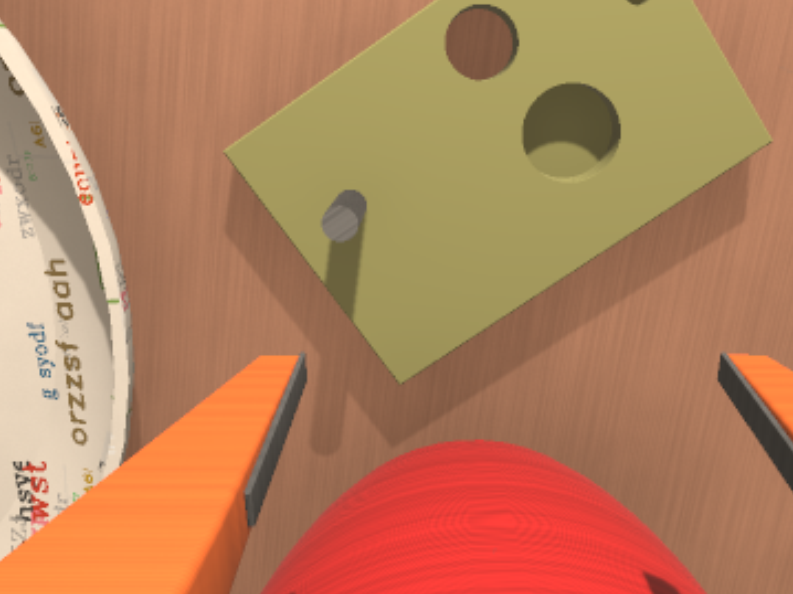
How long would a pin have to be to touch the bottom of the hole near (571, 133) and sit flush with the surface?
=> about 0.4 inches
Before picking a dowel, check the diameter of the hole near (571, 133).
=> about 1.0 inches
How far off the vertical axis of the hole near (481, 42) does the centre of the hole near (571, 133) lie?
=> about 1.3 inches
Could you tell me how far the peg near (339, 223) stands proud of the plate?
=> about 1.0 inches
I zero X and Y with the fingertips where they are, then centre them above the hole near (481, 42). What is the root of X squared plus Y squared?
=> about 2.1 inches
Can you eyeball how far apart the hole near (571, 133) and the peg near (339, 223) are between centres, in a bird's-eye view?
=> about 2.4 inches
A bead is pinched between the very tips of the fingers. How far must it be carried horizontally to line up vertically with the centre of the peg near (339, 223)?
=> about 1.4 inches
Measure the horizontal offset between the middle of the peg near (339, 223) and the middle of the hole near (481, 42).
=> about 2.1 inches
